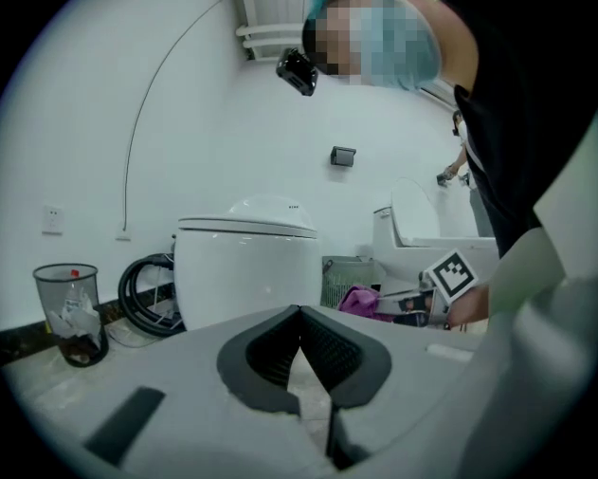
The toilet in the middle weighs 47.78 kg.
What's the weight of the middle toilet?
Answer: 47.78 kg
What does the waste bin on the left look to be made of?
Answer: Black metal mesh
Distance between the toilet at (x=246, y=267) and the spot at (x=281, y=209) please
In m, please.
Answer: 0.513 meters
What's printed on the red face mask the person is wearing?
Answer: The face mask is light blue, not red, and no print is visible on it.
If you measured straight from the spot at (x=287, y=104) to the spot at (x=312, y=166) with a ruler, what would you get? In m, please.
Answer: 0.700 meters
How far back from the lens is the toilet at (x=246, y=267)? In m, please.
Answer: 0.206 meters
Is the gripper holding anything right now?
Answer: No, nothing
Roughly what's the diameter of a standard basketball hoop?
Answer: About 46 cm (18 in)
